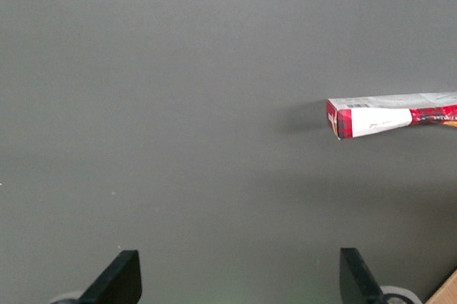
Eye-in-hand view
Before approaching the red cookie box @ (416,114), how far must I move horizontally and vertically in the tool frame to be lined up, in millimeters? 205 millimeters right; 44 millimeters up
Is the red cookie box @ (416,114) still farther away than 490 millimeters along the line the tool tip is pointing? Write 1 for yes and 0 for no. 0
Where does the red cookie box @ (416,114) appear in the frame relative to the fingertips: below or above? above
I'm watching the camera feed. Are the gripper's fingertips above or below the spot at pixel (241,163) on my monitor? below
